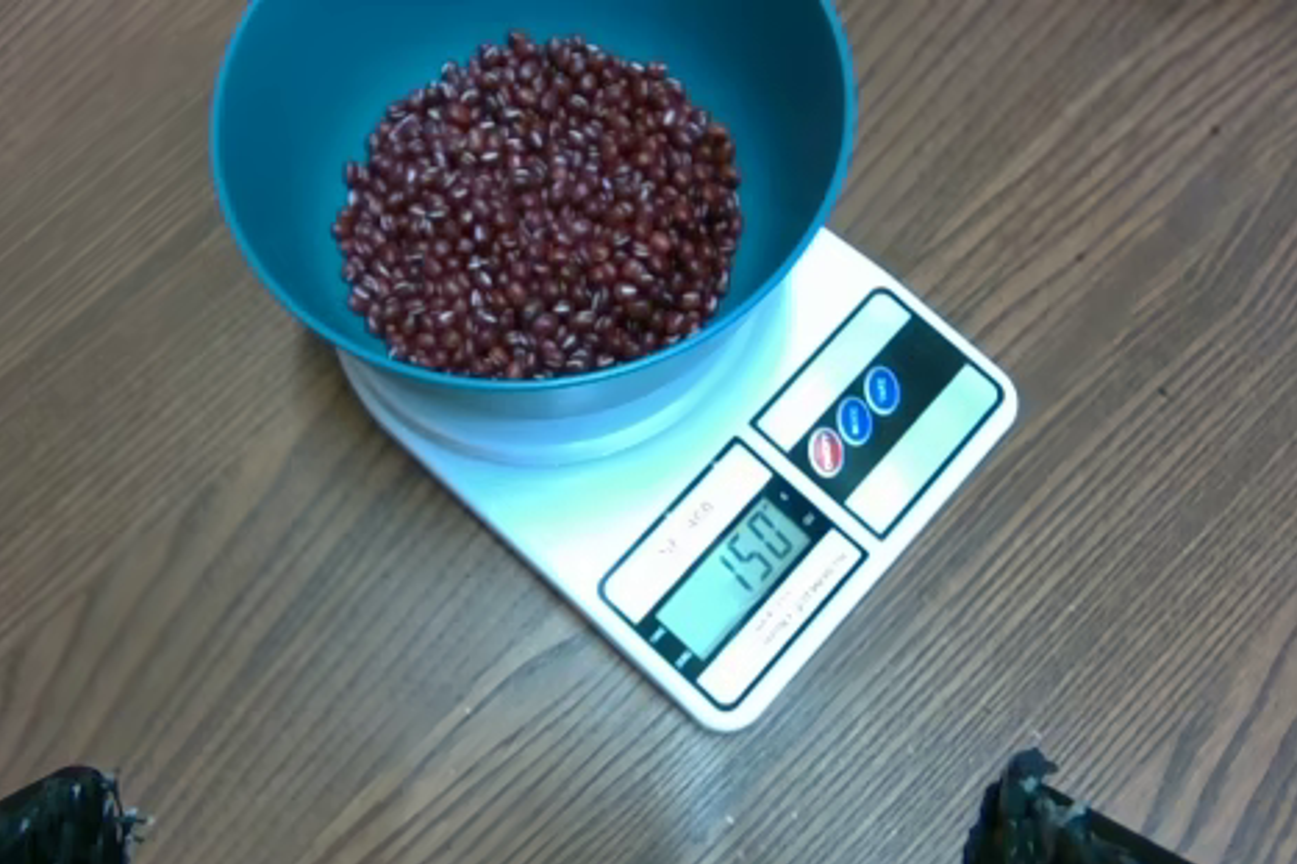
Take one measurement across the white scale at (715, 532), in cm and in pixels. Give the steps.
Physical size ≈ 15.0 cm
Edges: (528, 560), (831, 235)
Apparent size = √((831 - 528)² + (560 - 235)²) = 444 px
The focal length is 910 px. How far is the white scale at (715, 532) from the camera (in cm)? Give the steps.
Distance from the camera = focal length × physical size / apparent size = 910 × 15.0 / 444 = 30.7 cm
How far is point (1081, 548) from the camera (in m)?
0.291
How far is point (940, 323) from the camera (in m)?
0.297
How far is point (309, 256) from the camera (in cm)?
26.8
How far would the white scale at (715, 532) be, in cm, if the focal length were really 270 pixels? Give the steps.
Distance from the camera = focal length × physical size / apparent size = 270 × 15.0 / 444 = 9.1 cm
